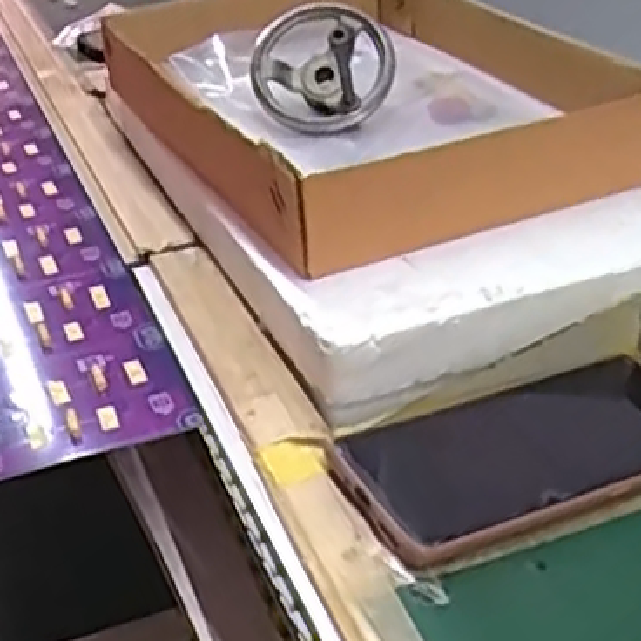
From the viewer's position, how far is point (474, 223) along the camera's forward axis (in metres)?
0.550

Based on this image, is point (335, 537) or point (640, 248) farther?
point (640, 248)

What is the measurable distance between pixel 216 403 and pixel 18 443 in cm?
9.6

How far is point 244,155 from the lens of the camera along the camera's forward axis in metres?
0.541

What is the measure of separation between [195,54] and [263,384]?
1.215ft

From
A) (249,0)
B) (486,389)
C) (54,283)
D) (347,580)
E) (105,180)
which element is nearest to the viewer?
(347,580)

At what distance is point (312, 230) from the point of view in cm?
50.2

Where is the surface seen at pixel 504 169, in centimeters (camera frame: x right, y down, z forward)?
(9.8, -8.0, 54.4)

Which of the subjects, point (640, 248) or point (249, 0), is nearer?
point (640, 248)

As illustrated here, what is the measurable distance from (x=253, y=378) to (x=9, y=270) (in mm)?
215

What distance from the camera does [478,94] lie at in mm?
699

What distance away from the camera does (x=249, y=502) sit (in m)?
0.441

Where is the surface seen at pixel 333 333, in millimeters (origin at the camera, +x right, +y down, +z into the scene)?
(6, 6, 480)

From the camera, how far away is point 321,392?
0.488 m

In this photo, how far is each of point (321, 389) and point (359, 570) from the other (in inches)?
4.53

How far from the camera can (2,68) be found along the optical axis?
1022 millimetres

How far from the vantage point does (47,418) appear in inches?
19.49

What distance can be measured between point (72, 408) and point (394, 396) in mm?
158

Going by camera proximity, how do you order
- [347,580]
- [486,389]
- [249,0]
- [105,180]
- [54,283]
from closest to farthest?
1. [347,580]
2. [486,389]
3. [54,283]
4. [105,180]
5. [249,0]

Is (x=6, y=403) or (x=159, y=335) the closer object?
(x=6, y=403)

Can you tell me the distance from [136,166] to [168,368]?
252 millimetres

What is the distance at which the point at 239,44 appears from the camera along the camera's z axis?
77.1 centimetres

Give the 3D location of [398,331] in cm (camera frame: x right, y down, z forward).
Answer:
(3.6, 0.5, 48.2)
